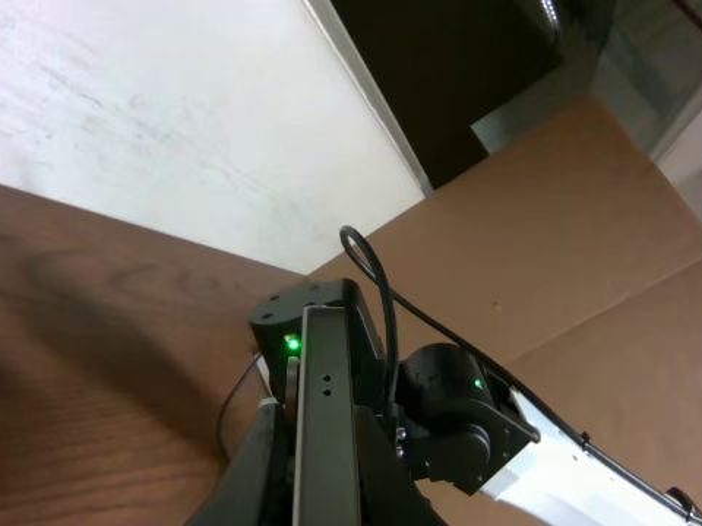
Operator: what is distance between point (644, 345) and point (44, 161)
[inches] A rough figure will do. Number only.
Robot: 40
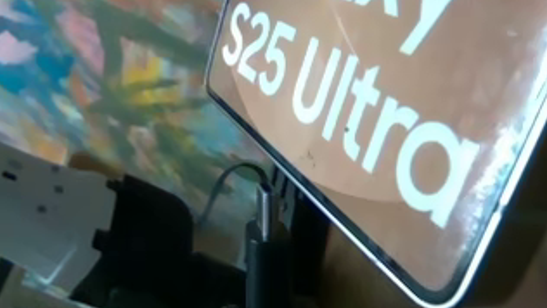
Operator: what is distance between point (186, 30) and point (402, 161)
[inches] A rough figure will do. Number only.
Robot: 41
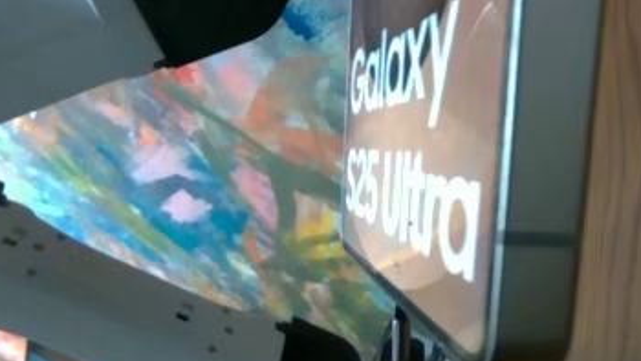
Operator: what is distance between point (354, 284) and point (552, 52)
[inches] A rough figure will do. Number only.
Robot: 54
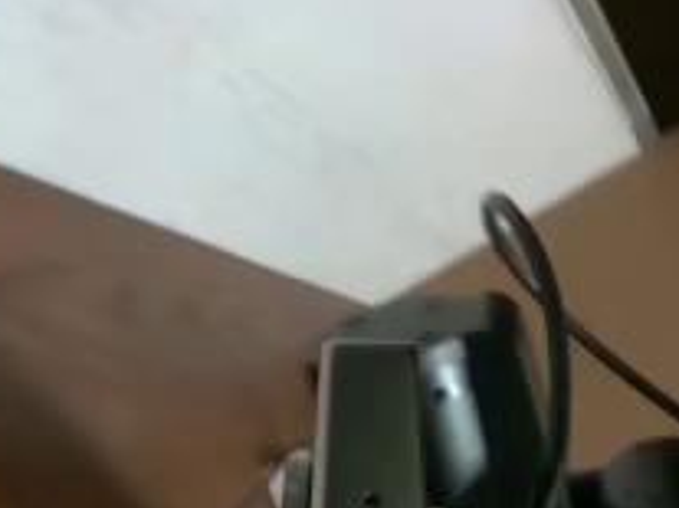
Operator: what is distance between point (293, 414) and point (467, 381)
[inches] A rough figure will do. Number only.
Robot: 24
